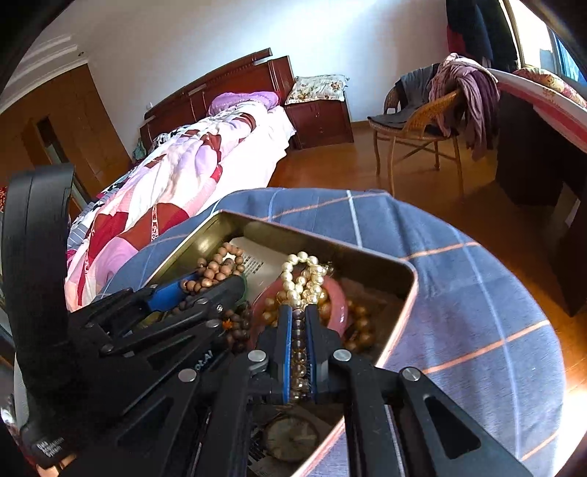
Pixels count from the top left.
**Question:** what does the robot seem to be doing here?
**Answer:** it seems to be picking up or putting down a string of beads at an open box.

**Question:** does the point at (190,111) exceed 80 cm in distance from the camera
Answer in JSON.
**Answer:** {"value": true}

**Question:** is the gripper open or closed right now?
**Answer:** the gripper looks closed, with its jaws together.

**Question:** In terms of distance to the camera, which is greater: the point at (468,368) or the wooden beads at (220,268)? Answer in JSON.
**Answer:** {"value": "wooden beads at (220,268)"}

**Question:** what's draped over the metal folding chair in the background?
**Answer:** it's a wooden chair, with dark and purplish cloths on it

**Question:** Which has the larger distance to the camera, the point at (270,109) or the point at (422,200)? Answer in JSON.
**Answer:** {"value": "point at (270,109)"}

